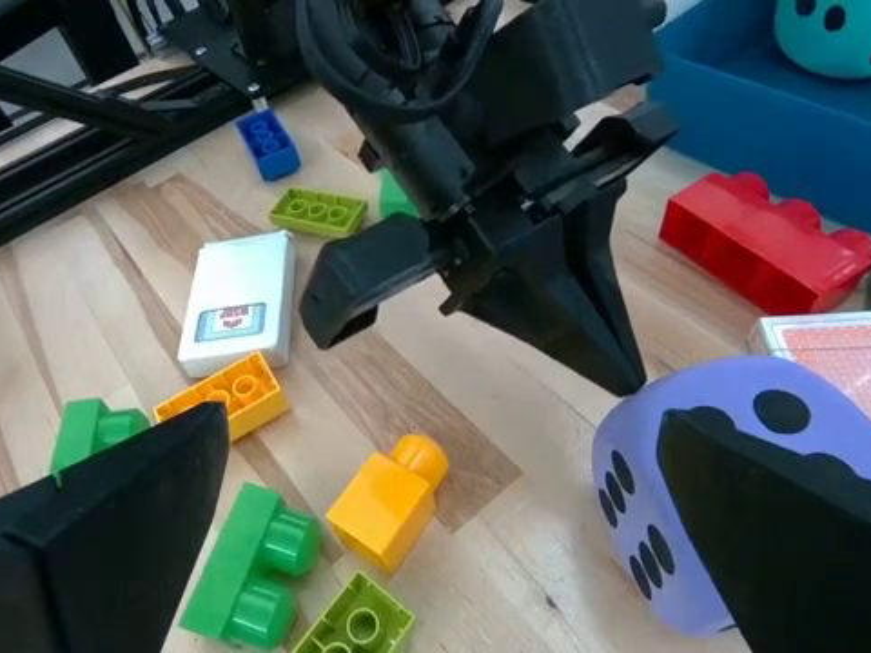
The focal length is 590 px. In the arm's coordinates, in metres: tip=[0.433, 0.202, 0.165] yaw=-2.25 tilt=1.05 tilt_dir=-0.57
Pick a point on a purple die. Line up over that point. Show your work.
Purple die: pixel (755, 390)
Where the gripper would land: (498, 635)
Gap right in the image ~ 0.101 m
Gap up in the image ~ 0.060 m
Image right, in the arm's axes = (cos(yaw), sin(yaw)) = (cos(-2.25), sin(-2.25)) = (-0.628, -0.778)
Image up, in the arm's axes = (-sin(yaw), cos(yaw)) = (0.778, -0.628)
Move = gap right * image right + gap up * image up = 0.101 * (-0.628, -0.778) + 0.060 * (0.778, -0.628) = (-0.017, -0.116) m
Target = tip + move = (0.433, 0.202) + (-0.017, -0.116) = (0.416, 0.086) m
Length of the move = sqrt((-0.017)**2 + (-0.116)**2) = 0.117 m
Lined up before moving (within 0.02 m)? 0.117 >= 0.02, so no
